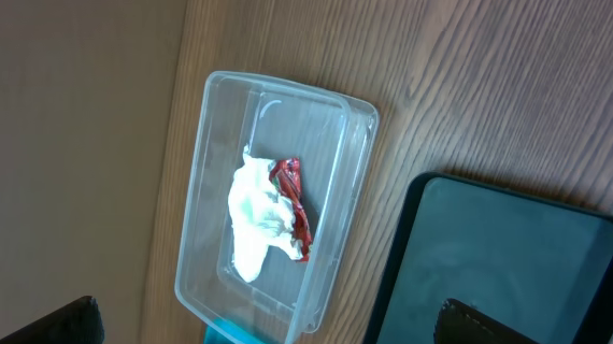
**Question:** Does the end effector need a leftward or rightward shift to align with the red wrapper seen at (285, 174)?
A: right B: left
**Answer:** A

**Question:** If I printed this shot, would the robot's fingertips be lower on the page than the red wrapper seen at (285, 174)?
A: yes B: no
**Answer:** A

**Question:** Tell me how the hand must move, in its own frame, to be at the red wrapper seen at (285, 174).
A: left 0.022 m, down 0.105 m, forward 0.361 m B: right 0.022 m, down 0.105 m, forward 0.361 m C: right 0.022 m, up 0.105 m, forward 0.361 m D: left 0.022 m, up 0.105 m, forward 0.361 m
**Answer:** B

